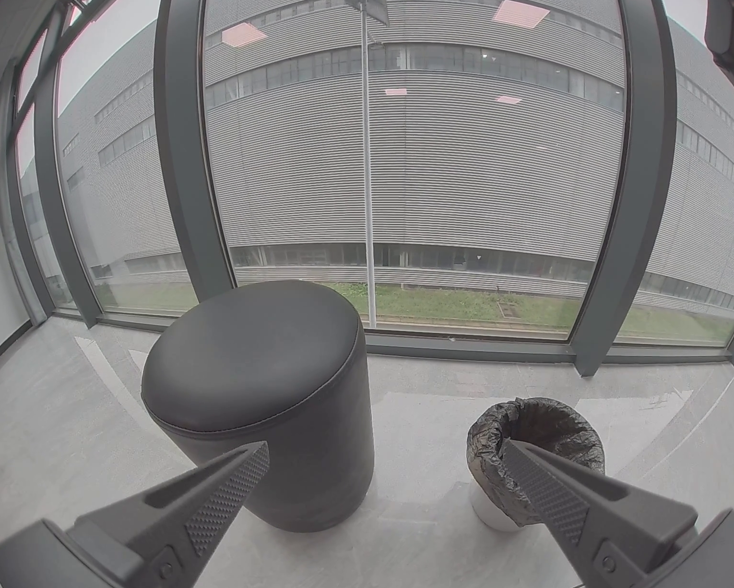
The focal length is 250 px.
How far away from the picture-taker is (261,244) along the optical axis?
2.801ft

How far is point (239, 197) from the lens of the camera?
0.79 meters

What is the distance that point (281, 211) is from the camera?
793 millimetres

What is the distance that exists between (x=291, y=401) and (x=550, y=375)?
906mm

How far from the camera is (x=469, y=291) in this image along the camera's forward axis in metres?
0.82

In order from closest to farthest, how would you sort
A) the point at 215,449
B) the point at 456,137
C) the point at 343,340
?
the point at 215,449 → the point at 343,340 → the point at 456,137

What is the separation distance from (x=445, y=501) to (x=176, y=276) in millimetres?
1319

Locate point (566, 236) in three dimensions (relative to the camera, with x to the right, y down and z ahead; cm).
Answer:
(64.5, -20.7, 66.5)

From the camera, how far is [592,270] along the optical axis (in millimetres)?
684

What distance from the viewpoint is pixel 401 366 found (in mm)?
823

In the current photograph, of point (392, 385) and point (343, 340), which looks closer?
point (343, 340)

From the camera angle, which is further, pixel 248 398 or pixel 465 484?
pixel 465 484

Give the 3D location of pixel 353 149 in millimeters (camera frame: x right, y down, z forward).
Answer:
(-43, -421, 678)

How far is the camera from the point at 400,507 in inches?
16.72

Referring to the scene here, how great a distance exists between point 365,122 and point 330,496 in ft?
2.81

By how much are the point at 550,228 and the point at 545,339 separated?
0.43 m

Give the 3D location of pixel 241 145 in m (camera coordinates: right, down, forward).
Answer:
(-0.406, -0.485, 0.707)

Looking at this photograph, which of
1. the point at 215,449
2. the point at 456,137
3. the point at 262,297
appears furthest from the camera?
the point at 456,137

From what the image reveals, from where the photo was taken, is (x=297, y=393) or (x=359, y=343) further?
(x=359, y=343)

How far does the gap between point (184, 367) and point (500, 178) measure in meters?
0.83

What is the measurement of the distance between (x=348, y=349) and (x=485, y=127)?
70.7 centimetres

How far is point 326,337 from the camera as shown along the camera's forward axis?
285 millimetres

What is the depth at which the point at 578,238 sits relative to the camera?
0.66m
